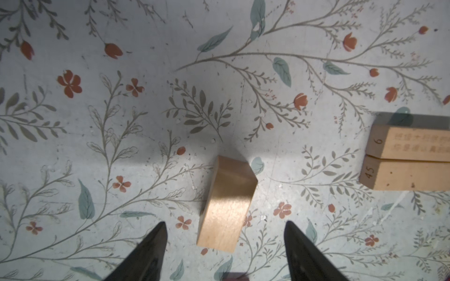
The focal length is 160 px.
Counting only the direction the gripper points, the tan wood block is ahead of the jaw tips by twenty millimetres.
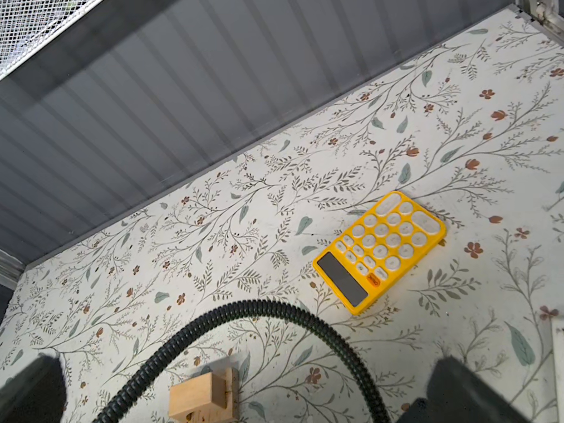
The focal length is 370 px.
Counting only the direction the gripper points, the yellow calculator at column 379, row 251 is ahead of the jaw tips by two hundred seventy-eight millimetres.
